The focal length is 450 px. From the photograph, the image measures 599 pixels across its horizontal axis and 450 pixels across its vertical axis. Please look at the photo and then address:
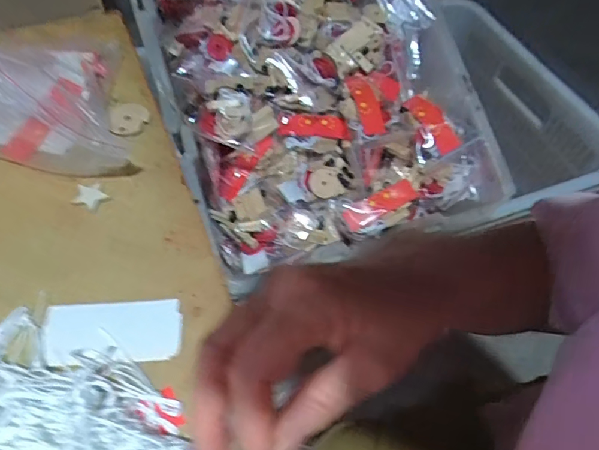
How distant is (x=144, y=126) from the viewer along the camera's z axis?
416mm

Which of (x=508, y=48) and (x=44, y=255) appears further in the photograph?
(x=508, y=48)

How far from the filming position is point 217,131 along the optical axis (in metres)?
0.484

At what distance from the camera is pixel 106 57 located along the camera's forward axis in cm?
45.6

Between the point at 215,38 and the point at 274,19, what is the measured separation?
0.069 meters

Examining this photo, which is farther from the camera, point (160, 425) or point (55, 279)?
point (55, 279)

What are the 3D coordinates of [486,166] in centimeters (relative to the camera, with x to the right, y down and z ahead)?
(21.9, -6.8, 53.0)

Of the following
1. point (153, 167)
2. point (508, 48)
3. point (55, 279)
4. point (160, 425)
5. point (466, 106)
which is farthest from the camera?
point (508, 48)

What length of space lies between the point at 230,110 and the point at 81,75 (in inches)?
5.54

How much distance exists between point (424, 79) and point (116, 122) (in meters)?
0.348

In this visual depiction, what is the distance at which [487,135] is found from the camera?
0.502 meters

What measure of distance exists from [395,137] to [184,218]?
28.2cm

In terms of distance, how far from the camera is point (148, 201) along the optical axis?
37.7cm

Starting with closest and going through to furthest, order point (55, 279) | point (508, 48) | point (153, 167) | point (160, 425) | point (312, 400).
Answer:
point (312, 400) < point (160, 425) < point (55, 279) < point (153, 167) < point (508, 48)

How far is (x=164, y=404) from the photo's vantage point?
294 millimetres

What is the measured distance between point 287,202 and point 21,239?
0.858ft

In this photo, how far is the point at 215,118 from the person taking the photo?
1.561 feet

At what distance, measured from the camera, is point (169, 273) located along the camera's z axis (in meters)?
0.347

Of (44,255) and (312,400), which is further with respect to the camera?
(44,255)

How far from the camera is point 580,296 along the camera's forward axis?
0.303 metres

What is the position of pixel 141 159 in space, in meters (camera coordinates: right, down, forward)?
(-0.138, -0.057, 0.398)

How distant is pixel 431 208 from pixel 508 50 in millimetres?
280

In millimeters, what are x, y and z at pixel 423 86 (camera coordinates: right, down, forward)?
(148, -166, 540)
